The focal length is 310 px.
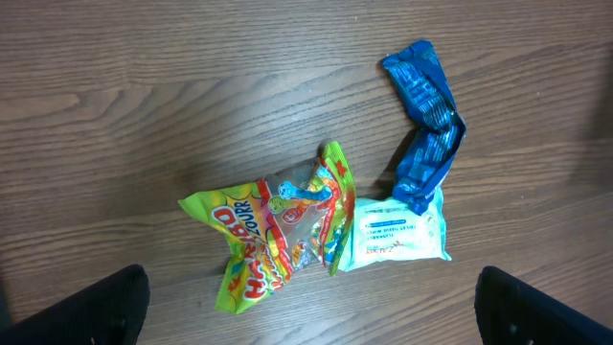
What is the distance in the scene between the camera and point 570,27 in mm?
377

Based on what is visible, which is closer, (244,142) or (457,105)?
(244,142)

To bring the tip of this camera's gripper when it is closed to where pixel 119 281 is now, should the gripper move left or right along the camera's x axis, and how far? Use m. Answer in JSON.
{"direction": "left", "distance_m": 0.050}

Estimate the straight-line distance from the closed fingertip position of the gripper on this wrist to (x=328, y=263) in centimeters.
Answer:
24.6

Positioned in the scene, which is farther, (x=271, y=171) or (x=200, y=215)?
(x=271, y=171)

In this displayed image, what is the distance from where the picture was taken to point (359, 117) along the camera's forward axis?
34.1cm

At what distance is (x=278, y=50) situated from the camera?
31.6 centimetres

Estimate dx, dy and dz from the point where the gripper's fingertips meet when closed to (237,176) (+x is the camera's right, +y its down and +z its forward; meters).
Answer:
(-0.073, -0.030, 0.229)

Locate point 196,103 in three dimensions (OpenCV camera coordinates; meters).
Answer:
(-0.110, -0.070, 0.307)

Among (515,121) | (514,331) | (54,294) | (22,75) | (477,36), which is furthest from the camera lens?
(515,121)

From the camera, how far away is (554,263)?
420 millimetres

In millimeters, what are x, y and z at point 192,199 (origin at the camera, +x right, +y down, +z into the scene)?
(-107, 24, 285)

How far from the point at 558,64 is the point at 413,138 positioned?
214 mm

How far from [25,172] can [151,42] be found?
168mm

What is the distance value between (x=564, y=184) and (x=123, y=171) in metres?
0.530

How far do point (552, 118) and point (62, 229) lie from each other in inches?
22.35

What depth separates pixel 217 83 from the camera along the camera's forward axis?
309 mm

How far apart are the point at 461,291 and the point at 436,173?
0.177 m

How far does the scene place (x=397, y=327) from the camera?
15.15 inches

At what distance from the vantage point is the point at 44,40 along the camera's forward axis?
0.907 feet

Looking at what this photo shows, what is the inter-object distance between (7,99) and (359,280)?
0.393m

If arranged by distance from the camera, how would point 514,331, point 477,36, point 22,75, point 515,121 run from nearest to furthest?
point 514,331, point 22,75, point 477,36, point 515,121

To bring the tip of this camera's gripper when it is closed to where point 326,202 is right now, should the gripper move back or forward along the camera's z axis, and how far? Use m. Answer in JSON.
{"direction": "forward", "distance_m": 0.213}

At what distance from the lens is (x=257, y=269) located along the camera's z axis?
29.2 centimetres

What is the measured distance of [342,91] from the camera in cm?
33.4

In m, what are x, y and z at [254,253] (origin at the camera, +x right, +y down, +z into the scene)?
(-0.050, 0.075, 0.291)
